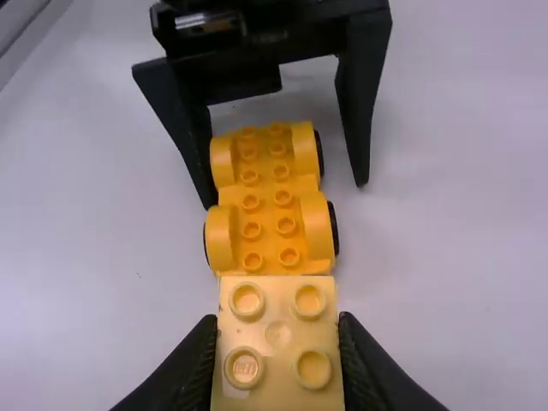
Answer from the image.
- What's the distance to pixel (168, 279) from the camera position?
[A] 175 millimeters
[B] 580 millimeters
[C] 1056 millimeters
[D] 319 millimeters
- [A] 175 millimeters
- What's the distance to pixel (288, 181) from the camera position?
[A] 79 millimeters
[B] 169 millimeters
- [B] 169 millimeters
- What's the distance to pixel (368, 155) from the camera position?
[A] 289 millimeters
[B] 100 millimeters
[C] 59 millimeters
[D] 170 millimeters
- [D] 170 millimeters
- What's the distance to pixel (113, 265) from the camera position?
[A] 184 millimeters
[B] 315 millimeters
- [A] 184 millimeters
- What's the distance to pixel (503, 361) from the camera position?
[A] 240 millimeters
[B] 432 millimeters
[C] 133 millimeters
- [C] 133 millimeters
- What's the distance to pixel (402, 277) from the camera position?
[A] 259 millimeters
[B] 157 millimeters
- [B] 157 millimeters
